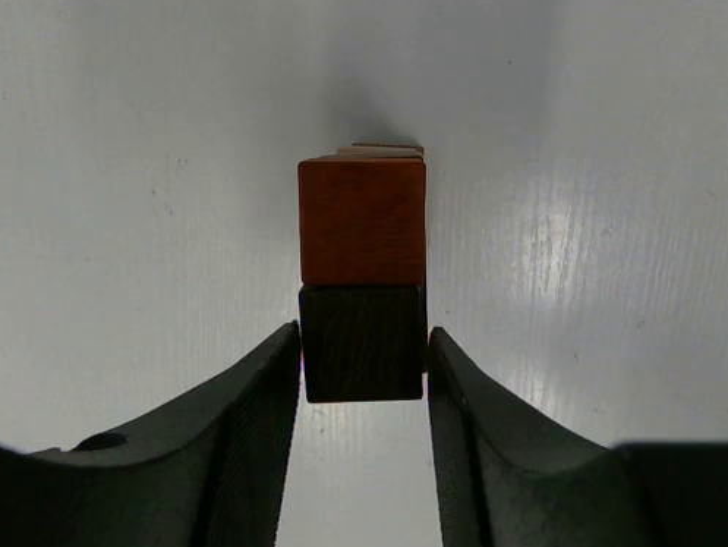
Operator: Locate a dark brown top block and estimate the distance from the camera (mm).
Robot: <362, 346>, 143 mm
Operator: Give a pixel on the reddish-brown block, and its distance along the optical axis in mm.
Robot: <362, 220>, 136 mm
